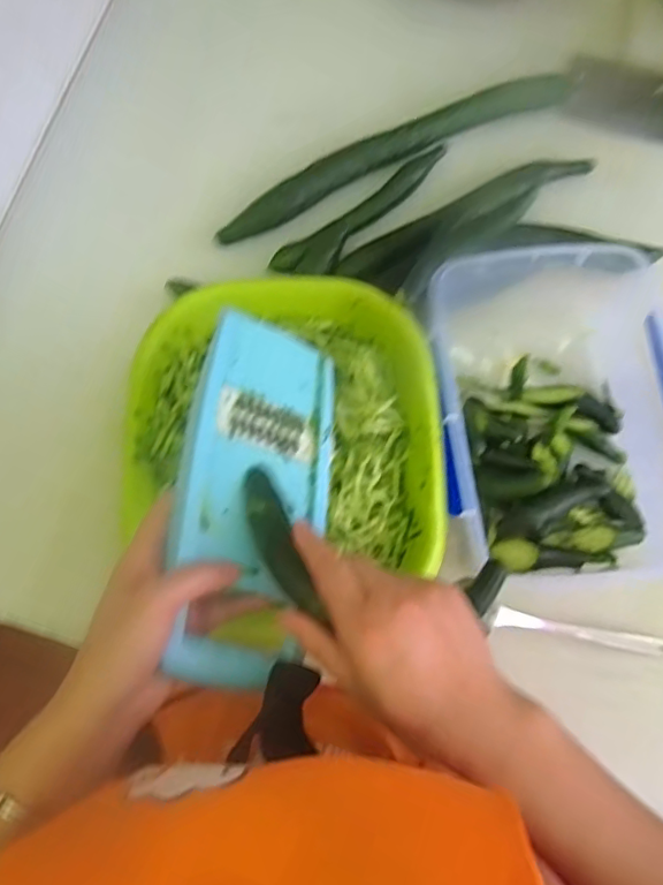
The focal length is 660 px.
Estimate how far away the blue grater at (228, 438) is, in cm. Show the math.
Edge pixels: (275, 325), (220, 687)
Physical size ≈ 25.7 cm
Apparent size = √((275 − 220)² + (687 − 325)²) = 366 px
Depth = focal length × physical size ÷ apparent size = 660 × 25.7 ÷ 366 = 46.3 cm
